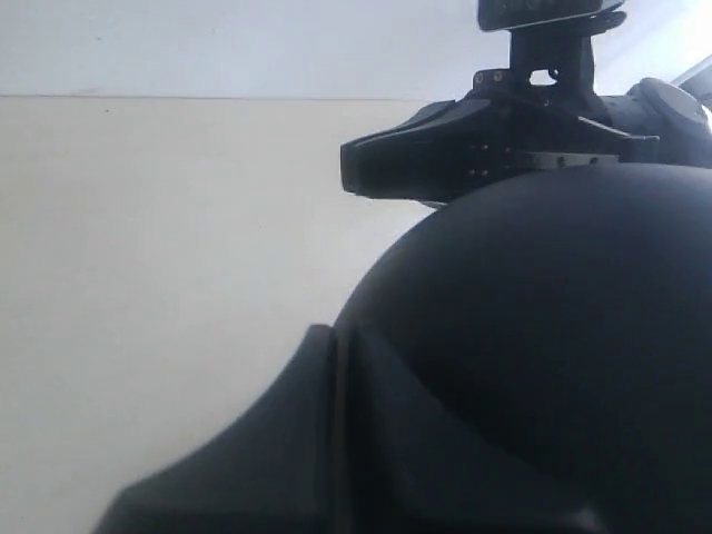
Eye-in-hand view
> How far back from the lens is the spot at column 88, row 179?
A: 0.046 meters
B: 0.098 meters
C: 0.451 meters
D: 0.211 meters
C: 0.451 meters
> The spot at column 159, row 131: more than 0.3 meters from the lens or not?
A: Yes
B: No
A: Yes
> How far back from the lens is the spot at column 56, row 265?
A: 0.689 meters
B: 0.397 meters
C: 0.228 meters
B: 0.397 meters
